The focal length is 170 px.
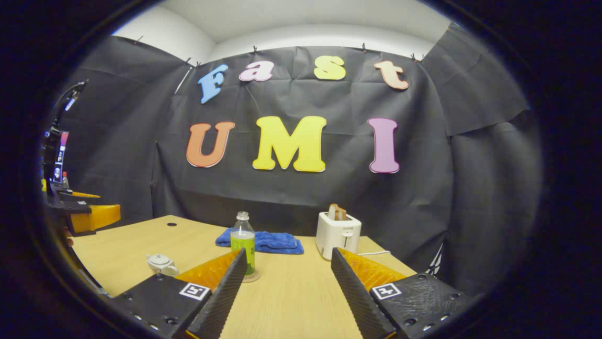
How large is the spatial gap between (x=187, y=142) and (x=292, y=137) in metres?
0.706

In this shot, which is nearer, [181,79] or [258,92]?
[258,92]

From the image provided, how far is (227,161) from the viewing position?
0.834 m

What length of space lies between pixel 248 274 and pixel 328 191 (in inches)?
19.64

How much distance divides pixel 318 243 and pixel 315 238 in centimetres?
6.0

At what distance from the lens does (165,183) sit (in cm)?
88.5

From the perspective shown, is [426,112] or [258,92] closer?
[426,112]

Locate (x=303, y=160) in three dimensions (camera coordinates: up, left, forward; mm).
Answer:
(45, -12, 767)

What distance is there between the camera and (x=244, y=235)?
354mm

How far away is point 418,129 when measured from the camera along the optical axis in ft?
2.225

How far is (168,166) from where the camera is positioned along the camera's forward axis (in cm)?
88.2

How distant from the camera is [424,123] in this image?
67.6cm

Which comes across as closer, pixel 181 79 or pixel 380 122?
pixel 380 122

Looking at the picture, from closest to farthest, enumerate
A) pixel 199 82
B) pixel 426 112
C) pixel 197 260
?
pixel 197 260 < pixel 426 112 < pixel 199 82

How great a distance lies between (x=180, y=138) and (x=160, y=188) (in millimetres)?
424

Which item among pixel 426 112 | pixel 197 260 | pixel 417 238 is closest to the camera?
pixel 197 260

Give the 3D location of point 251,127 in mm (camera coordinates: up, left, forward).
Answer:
(258, 266, 854)

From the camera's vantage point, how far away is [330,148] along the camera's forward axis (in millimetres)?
761

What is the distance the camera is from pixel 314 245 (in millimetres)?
643

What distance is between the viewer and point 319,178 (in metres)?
0.743

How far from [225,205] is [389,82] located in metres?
1.199

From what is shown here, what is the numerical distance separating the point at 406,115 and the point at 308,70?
64.3 centimetres

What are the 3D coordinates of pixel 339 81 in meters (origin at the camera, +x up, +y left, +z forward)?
(0.576, -0.232, 0.836)
